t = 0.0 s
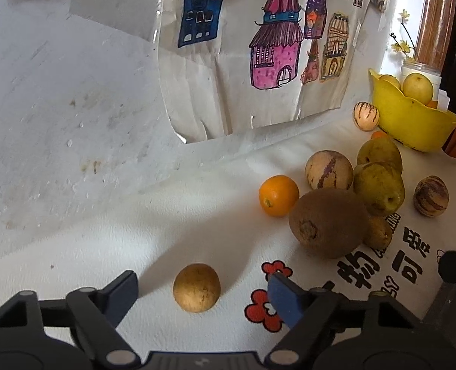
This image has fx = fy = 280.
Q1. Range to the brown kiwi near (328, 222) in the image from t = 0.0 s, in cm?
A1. 17.8 centimeters

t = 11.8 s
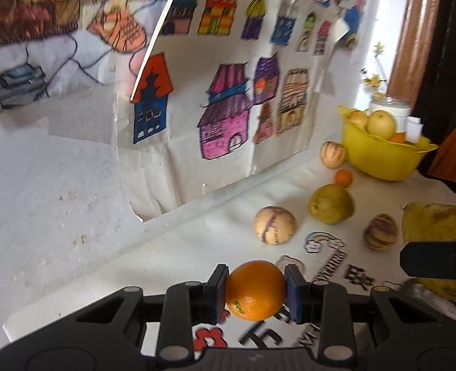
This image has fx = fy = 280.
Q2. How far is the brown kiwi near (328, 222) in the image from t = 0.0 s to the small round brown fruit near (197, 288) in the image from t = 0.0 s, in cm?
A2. 9.7 centimeters

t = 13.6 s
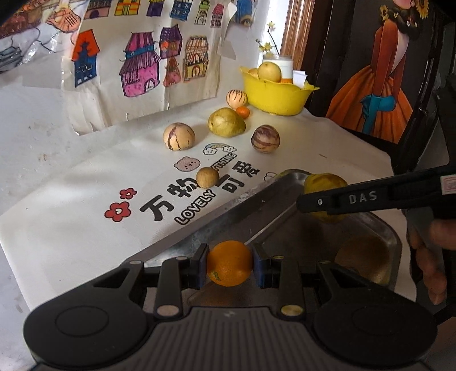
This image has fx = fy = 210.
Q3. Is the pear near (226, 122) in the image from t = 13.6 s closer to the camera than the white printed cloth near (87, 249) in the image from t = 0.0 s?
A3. no

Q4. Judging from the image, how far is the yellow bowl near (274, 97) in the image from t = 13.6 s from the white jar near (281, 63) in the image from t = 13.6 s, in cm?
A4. 9.2 centimeters

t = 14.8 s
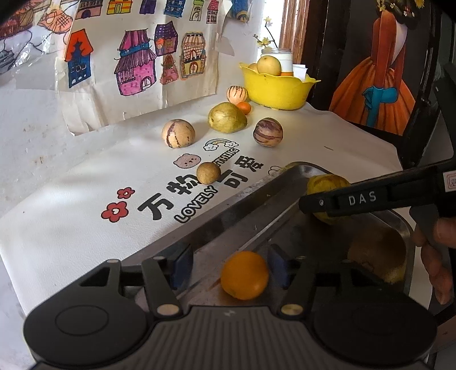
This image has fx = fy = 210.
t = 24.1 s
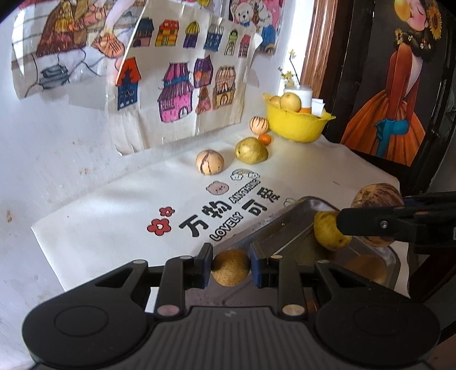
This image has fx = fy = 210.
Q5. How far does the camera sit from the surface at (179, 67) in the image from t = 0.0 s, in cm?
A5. 18.9 centimeters

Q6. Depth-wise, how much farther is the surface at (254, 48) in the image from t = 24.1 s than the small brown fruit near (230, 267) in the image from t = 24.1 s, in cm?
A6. 33.4 centimeters

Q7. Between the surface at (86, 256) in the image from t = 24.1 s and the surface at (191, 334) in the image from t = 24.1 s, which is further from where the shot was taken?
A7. the surface at (86, 256) in the image from t = 24.1 s

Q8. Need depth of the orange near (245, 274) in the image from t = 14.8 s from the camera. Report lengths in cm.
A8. 12.7 centimeters

